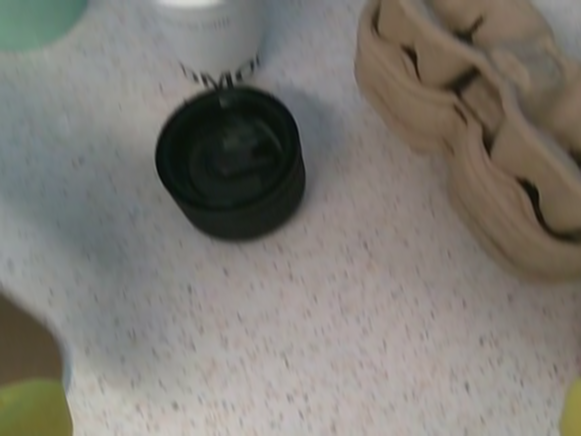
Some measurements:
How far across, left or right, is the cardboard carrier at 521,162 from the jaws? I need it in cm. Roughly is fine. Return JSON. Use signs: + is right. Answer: {"right_cm": 11}
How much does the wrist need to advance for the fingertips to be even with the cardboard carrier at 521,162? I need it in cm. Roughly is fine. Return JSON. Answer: {"result_cm": 19}
